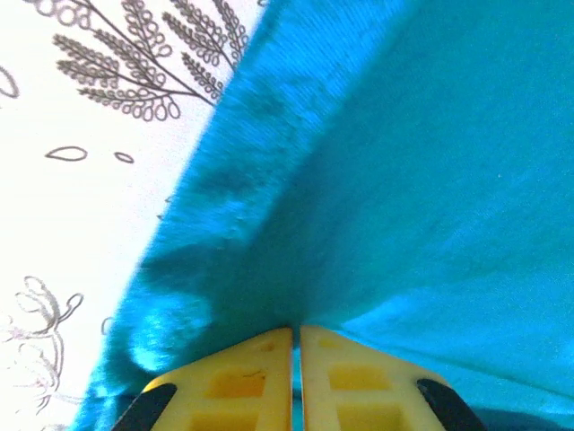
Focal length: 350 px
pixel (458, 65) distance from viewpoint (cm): 8.2
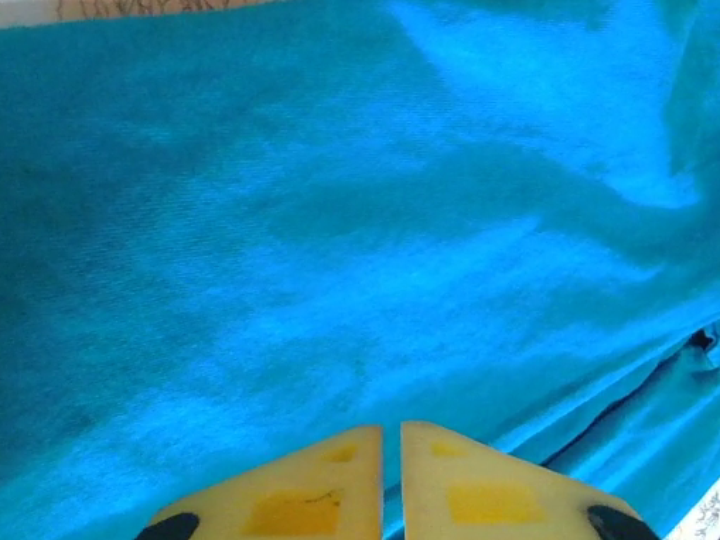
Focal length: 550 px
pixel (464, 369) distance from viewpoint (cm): 15.6
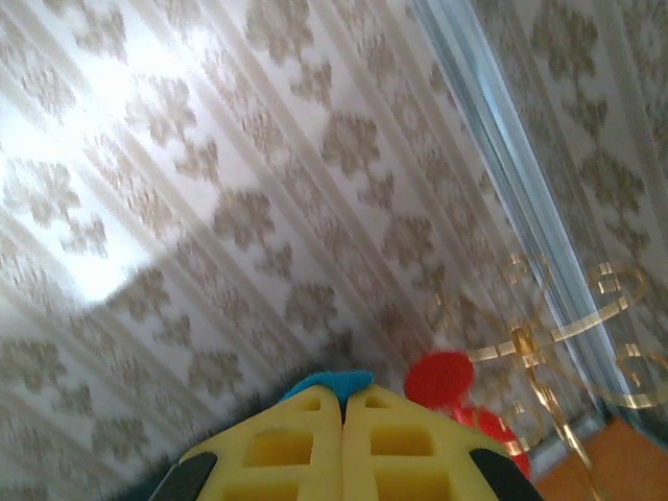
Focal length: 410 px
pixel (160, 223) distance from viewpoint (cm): 42.4
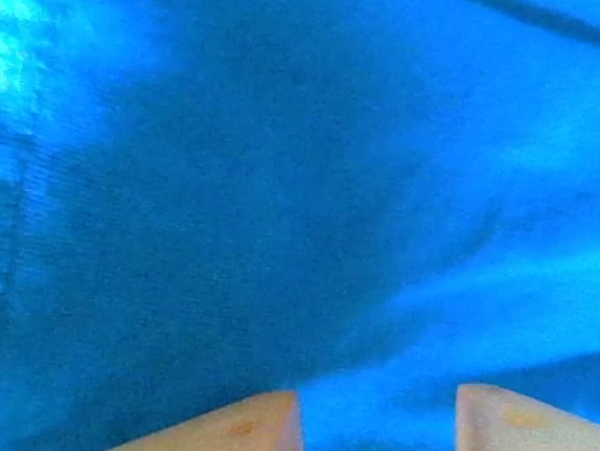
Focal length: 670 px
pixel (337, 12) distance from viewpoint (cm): 8.2
